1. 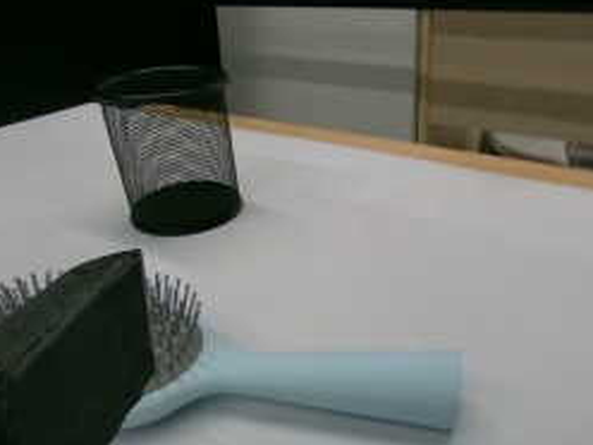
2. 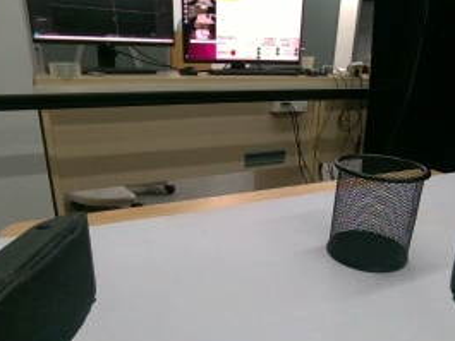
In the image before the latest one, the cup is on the left.
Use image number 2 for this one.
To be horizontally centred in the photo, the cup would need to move left.
